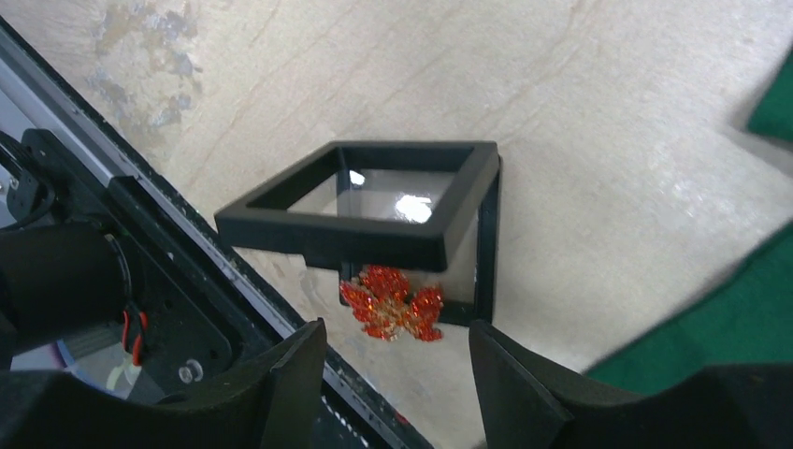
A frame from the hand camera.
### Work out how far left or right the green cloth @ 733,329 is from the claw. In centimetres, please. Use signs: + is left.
-11.2

